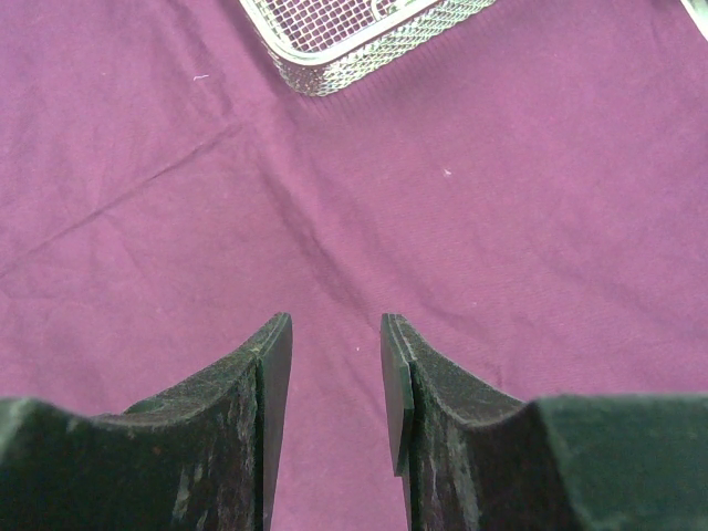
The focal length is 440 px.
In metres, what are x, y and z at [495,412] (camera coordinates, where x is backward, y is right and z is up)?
(-0.068, 0.022, -0.023)

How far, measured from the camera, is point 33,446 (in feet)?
0.109

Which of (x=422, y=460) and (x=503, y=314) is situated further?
(x=503, y=314)

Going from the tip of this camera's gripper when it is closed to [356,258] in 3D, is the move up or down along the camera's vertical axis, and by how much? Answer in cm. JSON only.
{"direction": "up", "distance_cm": 2.4}

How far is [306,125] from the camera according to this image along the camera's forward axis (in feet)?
0.948

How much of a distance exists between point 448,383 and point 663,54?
0.334 metres

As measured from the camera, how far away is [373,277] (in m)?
0.288

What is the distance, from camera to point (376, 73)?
0.954 ft

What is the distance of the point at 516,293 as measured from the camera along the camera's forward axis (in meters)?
0.291

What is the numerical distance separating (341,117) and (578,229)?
177 millimetres

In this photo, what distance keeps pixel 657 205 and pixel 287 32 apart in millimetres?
277

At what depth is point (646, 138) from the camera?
29.6 centimetres

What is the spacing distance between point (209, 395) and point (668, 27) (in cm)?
37.7

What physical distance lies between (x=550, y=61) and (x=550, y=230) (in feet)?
0.381

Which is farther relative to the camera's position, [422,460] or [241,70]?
[241,70]

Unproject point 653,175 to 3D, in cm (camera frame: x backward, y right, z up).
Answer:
(-29.6, 20.4, 6.3)

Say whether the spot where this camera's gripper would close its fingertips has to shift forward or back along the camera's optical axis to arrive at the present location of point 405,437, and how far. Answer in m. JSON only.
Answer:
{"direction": "back", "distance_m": 0.057}

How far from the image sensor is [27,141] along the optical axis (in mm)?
282

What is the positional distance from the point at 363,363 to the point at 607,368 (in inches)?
6.53

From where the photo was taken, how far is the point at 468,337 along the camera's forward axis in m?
0.289

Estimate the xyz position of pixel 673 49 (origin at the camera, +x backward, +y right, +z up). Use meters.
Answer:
(-0.298, 0.219, 0.151)

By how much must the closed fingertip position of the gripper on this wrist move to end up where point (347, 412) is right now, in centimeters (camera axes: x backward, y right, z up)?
(-13.8, 0.1, -7.7)

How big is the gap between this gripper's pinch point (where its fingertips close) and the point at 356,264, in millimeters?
140

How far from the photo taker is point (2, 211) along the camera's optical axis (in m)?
0.281
